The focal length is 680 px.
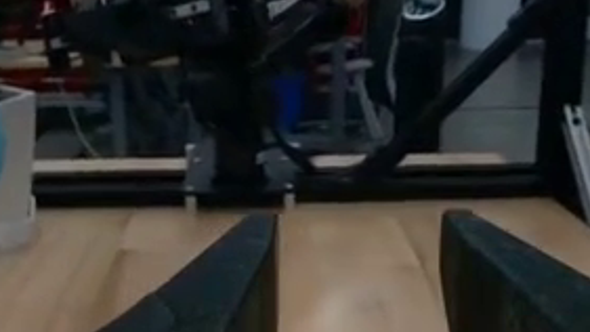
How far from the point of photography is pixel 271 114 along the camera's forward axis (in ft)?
2.513

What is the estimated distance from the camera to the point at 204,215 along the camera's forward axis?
29.09 inches

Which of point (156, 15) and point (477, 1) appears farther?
point (477, 1)

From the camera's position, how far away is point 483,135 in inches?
131.56

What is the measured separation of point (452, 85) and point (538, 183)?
0.156 m

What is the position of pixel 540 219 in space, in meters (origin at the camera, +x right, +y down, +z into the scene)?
(0.263, 0.057, 0.724)

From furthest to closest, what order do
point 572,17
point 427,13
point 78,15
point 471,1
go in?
point 471,1
point 427,13
point 572,17
point 78,15

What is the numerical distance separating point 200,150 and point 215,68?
7.24 inches

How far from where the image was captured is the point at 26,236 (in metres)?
0.660

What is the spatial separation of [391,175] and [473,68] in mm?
155

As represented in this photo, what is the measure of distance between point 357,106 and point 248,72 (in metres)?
2.510

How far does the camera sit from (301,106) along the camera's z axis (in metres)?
3.206

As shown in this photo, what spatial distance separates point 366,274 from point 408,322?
0.087 metres

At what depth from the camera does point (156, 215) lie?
2.424 ft

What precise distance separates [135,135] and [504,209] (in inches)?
117.86

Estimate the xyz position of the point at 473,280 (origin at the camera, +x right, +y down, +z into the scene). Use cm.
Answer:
(2.4, 1.5, 9.1)

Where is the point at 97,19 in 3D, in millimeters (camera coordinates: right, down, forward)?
(-156, -116, 534)

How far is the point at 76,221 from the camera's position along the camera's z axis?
718 mm

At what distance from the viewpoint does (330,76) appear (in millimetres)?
3187

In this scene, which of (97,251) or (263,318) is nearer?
(263,318)

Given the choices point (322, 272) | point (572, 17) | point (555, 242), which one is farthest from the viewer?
point (572, 17)

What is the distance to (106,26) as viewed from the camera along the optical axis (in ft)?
1.761

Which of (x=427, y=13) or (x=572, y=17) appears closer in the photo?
(x=572, y=17)
